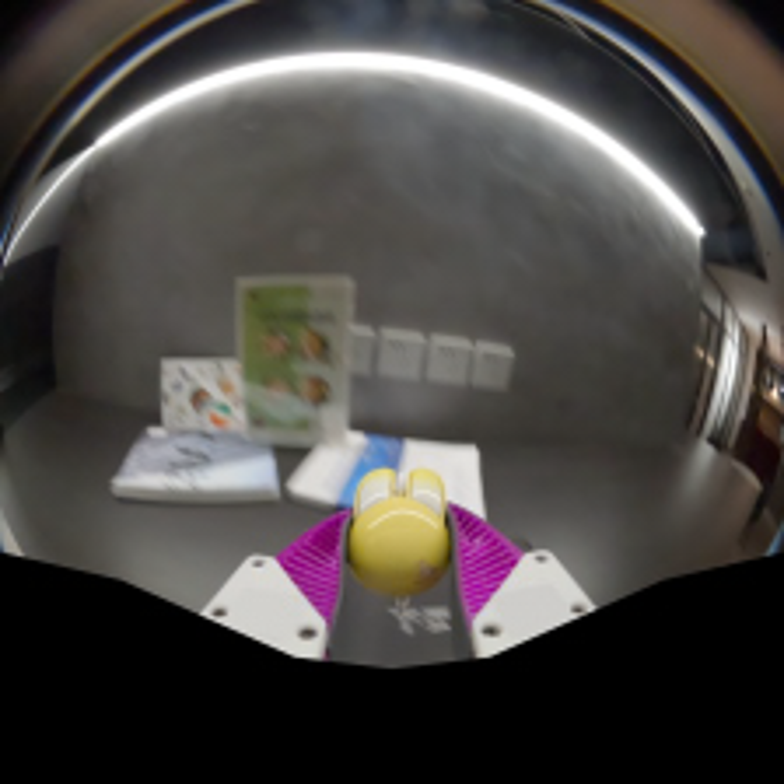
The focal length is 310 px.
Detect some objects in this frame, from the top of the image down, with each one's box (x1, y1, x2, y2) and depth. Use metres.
white wall socket: [350, 326, 374, 378], 0.601 m
white wall socket: [378, 329, 427, 382], 0.620 m
white wall socket: [427, 332, 472, 385], 0.632 m
white wall socket: [472, 340, 514, 392], 0.648 m
white illustrated card: [161, 357, 245, 430], 0.557 m
blue and white booklet: [112, 427, 280, 504], 0.452 m
blue and white booklet: [287, 430, 486, 518], 0.481 m

